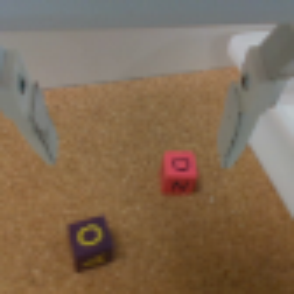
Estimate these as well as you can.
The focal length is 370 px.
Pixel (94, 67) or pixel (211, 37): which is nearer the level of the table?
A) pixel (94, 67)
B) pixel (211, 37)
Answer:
A
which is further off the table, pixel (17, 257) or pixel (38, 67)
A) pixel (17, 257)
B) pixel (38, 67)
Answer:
B
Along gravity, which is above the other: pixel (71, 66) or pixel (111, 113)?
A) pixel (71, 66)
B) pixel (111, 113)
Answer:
A
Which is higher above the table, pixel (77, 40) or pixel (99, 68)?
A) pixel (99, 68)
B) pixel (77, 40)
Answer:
B
